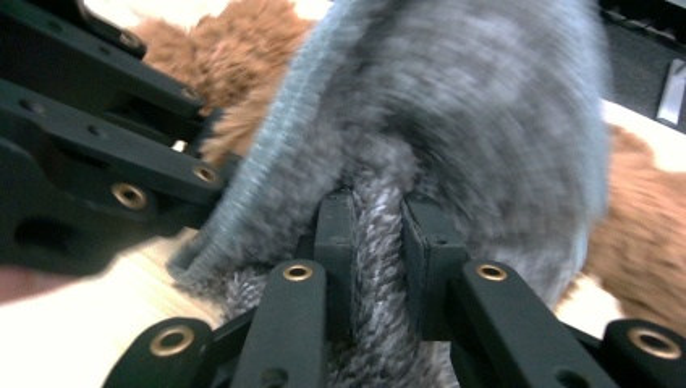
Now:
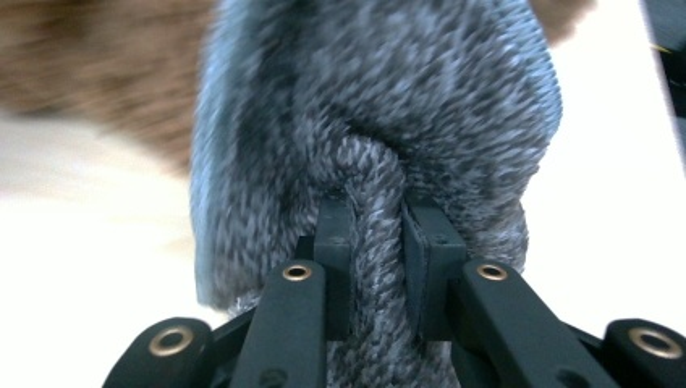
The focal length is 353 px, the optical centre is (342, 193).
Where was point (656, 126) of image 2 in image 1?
out of view
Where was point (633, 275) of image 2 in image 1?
out of view
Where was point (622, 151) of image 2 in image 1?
out of view
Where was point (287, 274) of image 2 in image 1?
on the gripper
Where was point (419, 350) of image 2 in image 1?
moved
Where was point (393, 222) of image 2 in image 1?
moved
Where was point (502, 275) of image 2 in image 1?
on the gripper
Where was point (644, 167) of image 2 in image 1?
out of view
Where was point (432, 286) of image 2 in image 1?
on the gripper
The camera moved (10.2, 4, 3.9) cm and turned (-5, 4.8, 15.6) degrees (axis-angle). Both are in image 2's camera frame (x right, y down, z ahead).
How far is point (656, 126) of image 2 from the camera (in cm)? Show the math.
Match in image 1: out of view, so can't triangulate
Estimated depth ≈ 22.7 cm
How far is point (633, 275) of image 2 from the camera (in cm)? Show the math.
Match in image 1: out of view, so can't triangulate
Estimated depth ≈ 17.7 cm
